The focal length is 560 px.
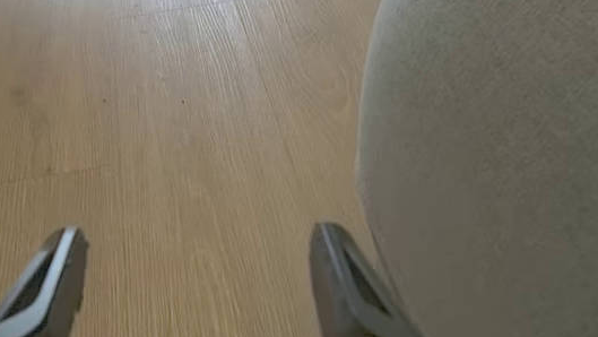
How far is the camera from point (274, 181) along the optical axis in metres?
0.561

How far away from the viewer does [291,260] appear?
50.0 cm

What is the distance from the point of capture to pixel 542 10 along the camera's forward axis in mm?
203

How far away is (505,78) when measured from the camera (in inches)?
8.49

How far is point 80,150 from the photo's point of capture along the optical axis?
23.17 inches

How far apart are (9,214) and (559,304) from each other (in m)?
0.498

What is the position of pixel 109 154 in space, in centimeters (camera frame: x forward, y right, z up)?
(58.6, -20.5, 1.5)

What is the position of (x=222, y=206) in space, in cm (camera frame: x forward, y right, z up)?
(54.0, -7.4, -3.7)

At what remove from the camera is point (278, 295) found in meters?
0.477

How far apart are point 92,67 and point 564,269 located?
2.049 ft

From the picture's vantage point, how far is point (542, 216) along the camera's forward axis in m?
0.203

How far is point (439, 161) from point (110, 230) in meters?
0.357

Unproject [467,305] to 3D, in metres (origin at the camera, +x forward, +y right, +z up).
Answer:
(0.259, 0.071, -0.059)

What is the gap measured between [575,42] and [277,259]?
13.72 inches

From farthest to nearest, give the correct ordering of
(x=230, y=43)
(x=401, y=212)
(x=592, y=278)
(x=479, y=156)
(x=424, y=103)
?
(x=230, y=43), (x=401, y=212), (x=424, y=103), (x=479, y=156), (x=592, y=278)

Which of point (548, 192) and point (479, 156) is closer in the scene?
point (548, 192)

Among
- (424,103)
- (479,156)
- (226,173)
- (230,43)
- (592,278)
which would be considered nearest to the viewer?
(592,278)

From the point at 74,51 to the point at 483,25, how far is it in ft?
2.035

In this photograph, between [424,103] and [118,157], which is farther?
[118,157]

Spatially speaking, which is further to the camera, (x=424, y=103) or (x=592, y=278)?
(x=424, y=103)

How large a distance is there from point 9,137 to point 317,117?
355 millimetres

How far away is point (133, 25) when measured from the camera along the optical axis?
0.751m

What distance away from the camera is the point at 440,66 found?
255 millimetres
